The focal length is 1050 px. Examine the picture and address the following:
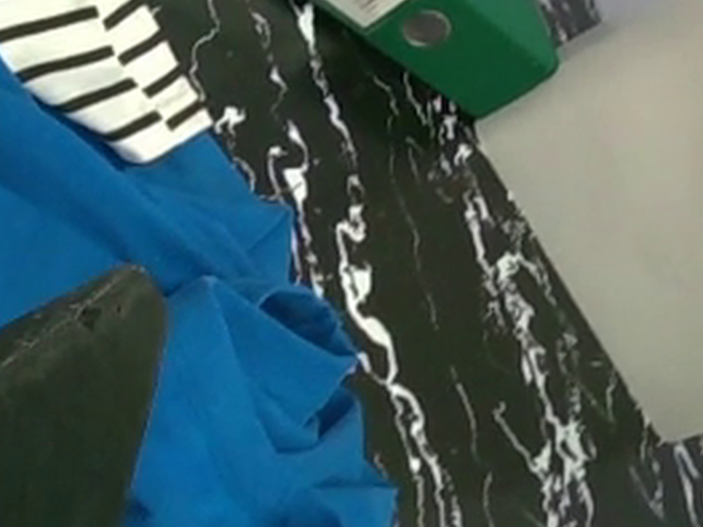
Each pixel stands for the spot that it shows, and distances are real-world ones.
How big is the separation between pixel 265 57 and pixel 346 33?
0.08 m

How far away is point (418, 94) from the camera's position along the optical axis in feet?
2.15

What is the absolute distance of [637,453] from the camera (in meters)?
0.69

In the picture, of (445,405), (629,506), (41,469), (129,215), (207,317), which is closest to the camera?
(41,469)

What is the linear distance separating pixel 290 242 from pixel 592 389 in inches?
10.93

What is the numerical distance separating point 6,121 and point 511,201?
0.38 m

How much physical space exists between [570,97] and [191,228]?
0.974 ft

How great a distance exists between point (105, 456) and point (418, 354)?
1.464 ft

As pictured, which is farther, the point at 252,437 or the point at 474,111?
the point at 474,111

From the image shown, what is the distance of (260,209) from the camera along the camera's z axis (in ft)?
1.58

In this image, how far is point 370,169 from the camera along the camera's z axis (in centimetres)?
59.4

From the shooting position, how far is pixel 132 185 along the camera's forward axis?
417mm

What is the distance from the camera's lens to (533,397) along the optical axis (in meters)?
0.63

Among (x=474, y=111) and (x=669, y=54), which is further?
(x=474, y=111)

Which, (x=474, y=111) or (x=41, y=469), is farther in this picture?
(x=474, y=111)

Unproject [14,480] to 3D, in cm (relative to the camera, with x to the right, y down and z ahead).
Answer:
(-3.2, 2.0, 10.6)

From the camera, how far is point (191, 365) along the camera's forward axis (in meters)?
0.37

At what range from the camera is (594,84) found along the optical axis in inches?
24.64

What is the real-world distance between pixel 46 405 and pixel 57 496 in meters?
0.01

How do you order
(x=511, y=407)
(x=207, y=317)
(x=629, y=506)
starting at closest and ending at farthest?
(x=207, y=317) → (x=511, y=407) → (x=629, y=506)

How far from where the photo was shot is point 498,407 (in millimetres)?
603

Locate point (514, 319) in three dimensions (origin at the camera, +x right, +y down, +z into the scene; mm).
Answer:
(102, 34, 645)

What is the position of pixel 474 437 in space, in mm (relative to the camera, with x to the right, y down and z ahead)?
(69, 95, 581)
